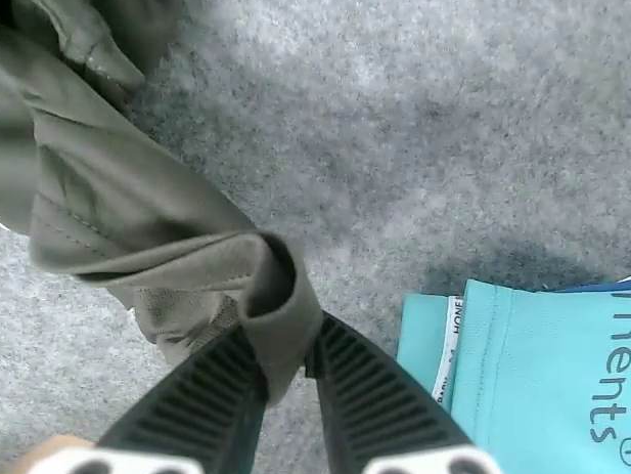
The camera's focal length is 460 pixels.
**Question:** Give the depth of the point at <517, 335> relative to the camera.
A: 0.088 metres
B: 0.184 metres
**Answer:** B: 0.184 metres

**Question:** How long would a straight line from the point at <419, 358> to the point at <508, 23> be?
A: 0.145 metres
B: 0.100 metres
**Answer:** A: 0.145 metres

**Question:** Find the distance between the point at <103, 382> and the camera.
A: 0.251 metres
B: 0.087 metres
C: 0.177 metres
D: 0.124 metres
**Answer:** A: 0.251 metres

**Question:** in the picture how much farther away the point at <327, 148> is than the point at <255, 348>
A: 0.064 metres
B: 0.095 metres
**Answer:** B: 0.095 metres

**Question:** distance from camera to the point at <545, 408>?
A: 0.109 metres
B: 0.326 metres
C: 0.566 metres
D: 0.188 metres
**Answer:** D: 0.188 metres

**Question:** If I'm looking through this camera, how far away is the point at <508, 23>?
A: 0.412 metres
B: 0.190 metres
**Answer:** B: 0.190 metres

